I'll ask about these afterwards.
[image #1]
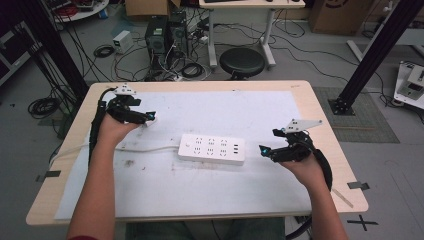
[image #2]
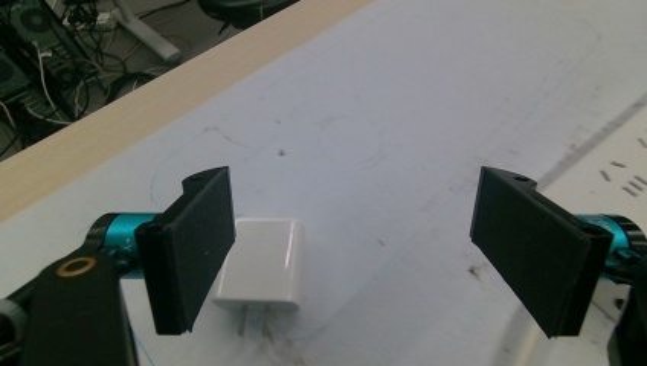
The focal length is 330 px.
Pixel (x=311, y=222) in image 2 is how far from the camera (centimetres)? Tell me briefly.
Somewhere near 22.4 centimetres.
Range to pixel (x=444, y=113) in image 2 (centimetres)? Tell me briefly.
Estimated at 27.1 centimetres.
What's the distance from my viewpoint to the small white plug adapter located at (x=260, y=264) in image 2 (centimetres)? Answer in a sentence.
The small white plug adapter located at (x=260, y=264) in image 2 sits about 18.2 centimetres away.
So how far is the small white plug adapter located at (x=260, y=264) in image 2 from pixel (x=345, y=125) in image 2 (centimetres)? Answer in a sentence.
It comes to 13.6 centimetres.
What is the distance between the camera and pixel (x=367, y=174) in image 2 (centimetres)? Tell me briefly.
24.2 centimetres or so.
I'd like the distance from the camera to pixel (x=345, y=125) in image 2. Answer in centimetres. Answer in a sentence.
Pixel (x=345, y=125) in image 2 sits about 26.9 centimetres away.
